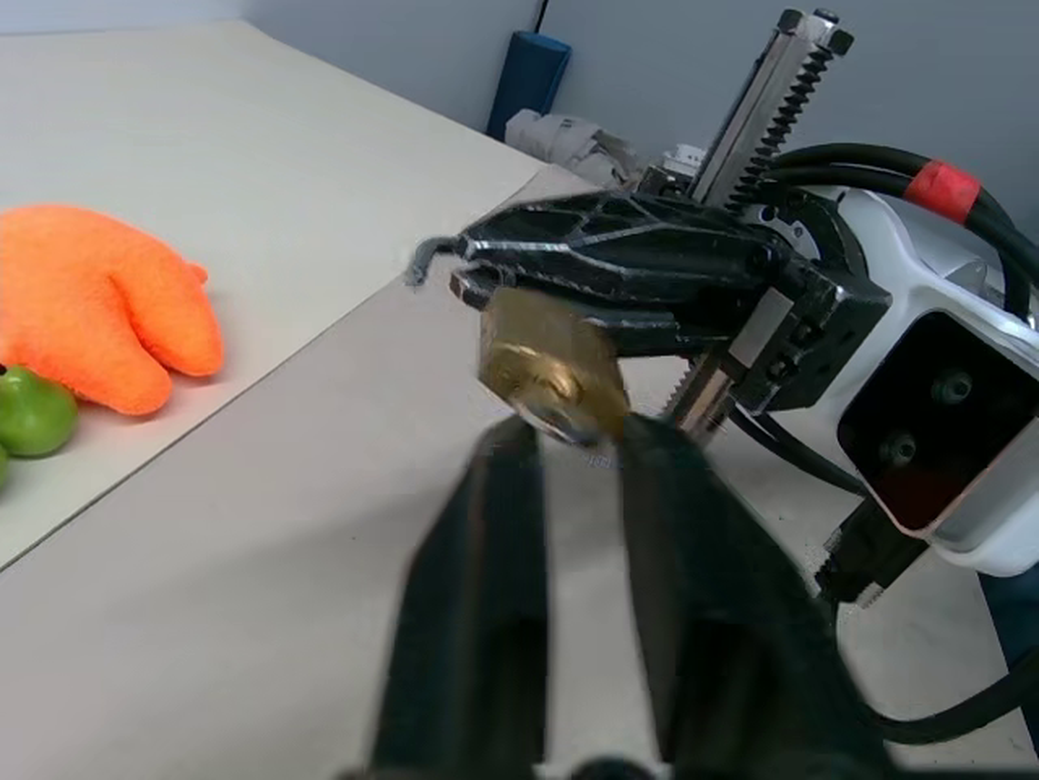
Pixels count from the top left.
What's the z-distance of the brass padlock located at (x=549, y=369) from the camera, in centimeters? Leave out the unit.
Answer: 8.9
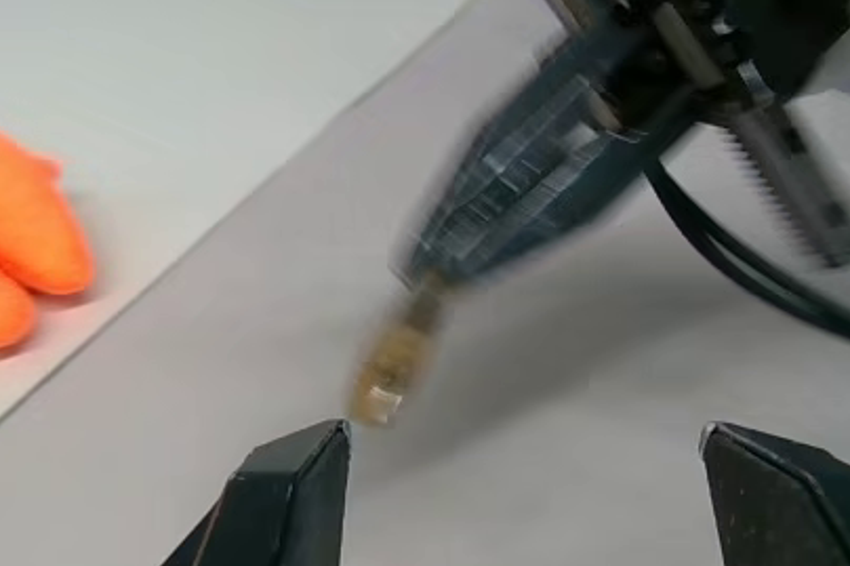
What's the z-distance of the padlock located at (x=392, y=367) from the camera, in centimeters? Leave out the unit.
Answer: 14.9
